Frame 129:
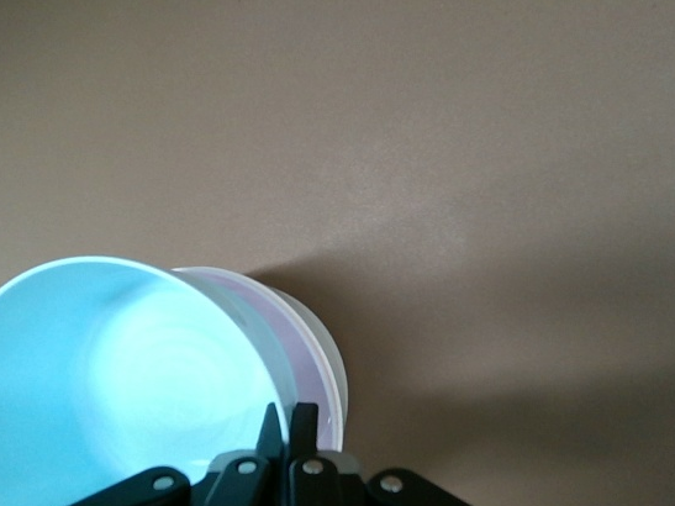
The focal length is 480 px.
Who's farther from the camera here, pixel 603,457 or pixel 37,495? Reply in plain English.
Pixel 603,457 sits farther back.

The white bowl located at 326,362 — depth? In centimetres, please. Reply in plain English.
Looks like 20.1 centimeters.

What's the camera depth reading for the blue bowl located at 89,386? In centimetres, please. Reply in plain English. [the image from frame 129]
Looks like 19.0 centimeters.

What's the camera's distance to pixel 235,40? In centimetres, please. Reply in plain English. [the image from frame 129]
25.0 centimeters or so.

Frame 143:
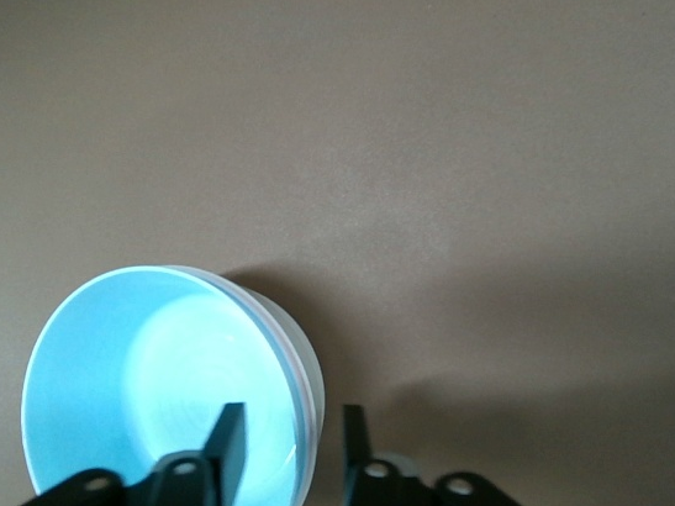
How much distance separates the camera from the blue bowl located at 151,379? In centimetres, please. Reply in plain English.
It's roughly 22.3 centimeters from the lens.

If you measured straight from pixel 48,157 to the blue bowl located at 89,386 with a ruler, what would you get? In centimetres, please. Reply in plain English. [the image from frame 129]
Roughly 17.1 centimeters in a straight line.

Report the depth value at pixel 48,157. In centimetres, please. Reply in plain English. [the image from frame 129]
Roughly 29.0 centimeters from the viewpoint.

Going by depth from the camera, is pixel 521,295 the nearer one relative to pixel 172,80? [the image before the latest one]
Yes.

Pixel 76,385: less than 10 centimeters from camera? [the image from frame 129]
No.

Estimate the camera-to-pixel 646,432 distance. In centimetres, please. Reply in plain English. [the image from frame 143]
18.2 centimeters.

